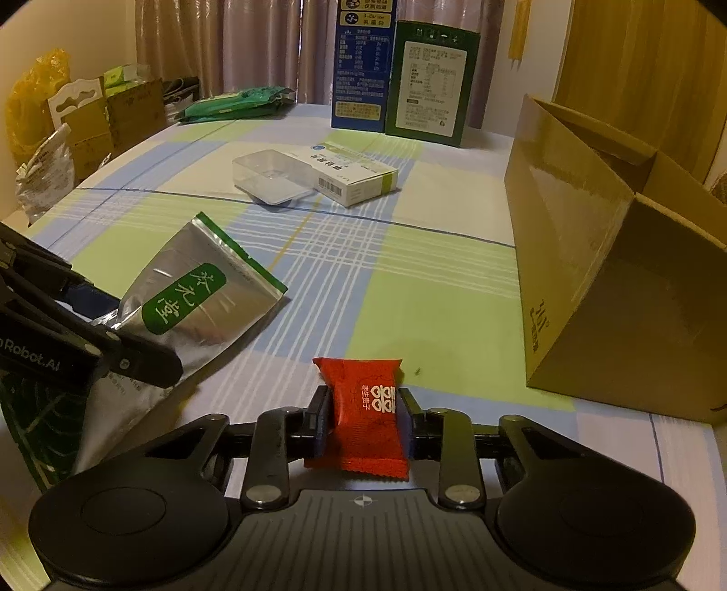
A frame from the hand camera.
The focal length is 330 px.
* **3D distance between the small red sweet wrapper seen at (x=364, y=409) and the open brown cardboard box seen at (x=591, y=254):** 12.5 centimeters
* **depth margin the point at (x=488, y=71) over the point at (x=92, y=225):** 74.3 centimeters
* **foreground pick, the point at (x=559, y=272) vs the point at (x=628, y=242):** the point at (x=628, y=242)
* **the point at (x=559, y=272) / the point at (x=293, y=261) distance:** 18.8 centimeters
